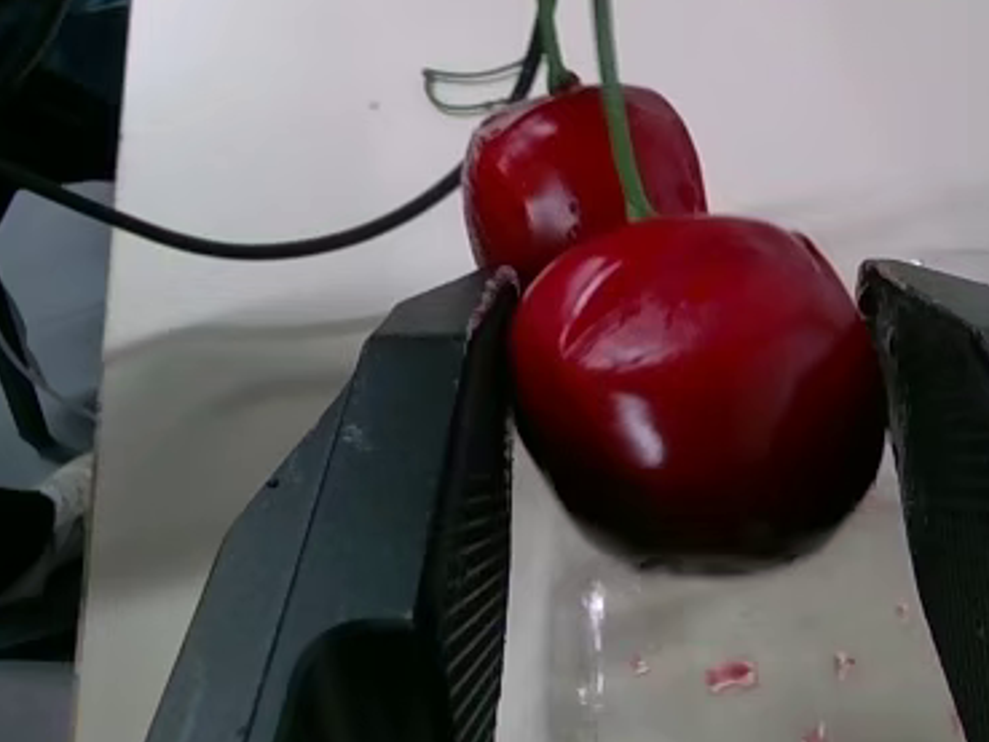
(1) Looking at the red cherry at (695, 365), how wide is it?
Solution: 2.9 centimetres
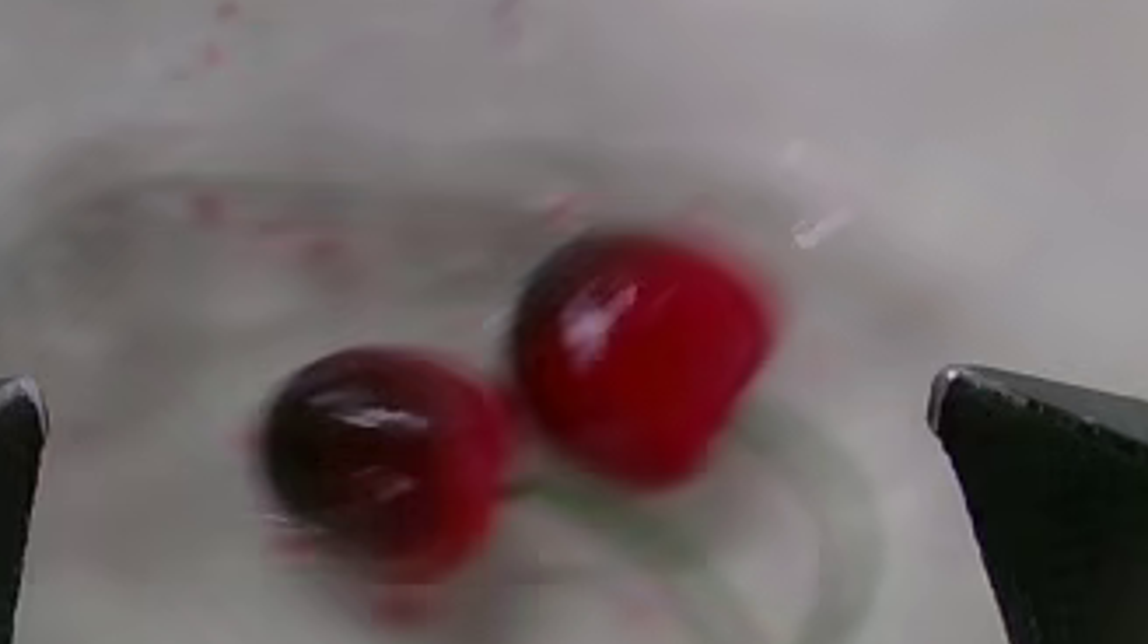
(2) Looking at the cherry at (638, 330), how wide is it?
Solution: 3.1 centimetres
